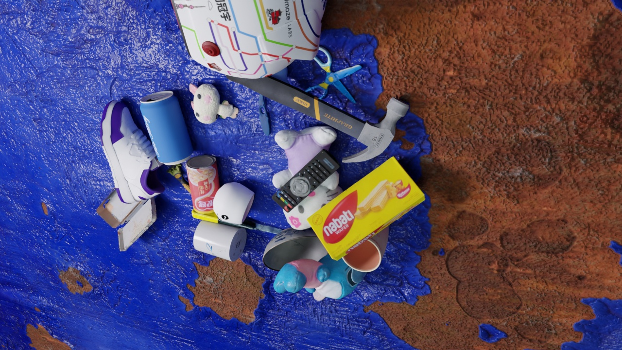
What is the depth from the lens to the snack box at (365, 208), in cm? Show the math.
Edges: (320, 241), (410, 177)
Physical size across the view ≈ 20.2 cm
Size in the image = √((410 - 320)² + (241 - 177)²) = 110 px
Focal length ≈ 450 px
Depth = focal length × physical size / size in the image = 450 × 20.2 / 110 = 82.6 cm
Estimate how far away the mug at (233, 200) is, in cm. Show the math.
Edges: (240, 183), (223, 221)
Physical size across the view ≈ 9.3 cm
Size in the image = √((240 - 223)² + (221 - 183)²) = 42 px
Depth = focal length × physical size / size in the image = 450 × 9.3 / 42 = 99.6 cm
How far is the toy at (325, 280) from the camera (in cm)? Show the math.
Edges: (279, 269), (357, 285)
Physical size across the view ≈ 17.1 cm
Size in the image = √((357 - 279)² + (285 - 269)²) = 80 px
Depth = focal length × physical size / size in the image = 450 × 17.1 / 80 = 96.2 cm
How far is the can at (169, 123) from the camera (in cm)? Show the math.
Edges: (155, 92), (178, 163)
Physical size across the view ≈ 16.2 cm
Size in the image = √((178 - 155)² + (163 - 92)²) = 75 px
Depth = focal length × physical size / size in the image = 450 × 16.2 / 75 = 97.2 cm
